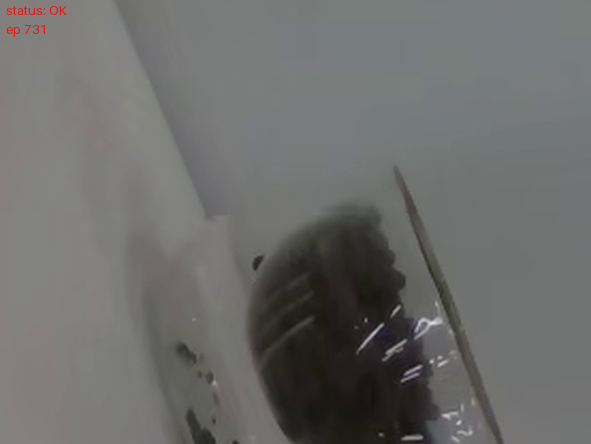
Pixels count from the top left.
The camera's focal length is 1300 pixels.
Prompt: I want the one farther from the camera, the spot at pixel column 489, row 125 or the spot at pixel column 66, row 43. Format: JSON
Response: {"answer": "spot at pixel column 489, row 125"}

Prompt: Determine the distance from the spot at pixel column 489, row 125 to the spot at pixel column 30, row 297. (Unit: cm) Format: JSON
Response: {"answer_cm": 33.2}

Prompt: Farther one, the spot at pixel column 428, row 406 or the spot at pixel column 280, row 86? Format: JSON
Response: {"answer": "spot at pixel column 280, row 86"}

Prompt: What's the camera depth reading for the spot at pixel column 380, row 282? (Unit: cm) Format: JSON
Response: {"answer_cm": 32.8}

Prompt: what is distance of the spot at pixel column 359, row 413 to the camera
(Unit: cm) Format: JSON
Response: {"answer_cm": 32.9}

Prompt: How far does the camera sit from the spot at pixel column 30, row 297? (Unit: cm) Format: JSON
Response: {"answer_cm": 25.0}

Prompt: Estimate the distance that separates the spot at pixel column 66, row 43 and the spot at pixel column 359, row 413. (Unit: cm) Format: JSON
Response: {"answer_cm": 14.7}

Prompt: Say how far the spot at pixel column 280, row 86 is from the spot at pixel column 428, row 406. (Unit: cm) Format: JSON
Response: {"answer_cm": 23.6}

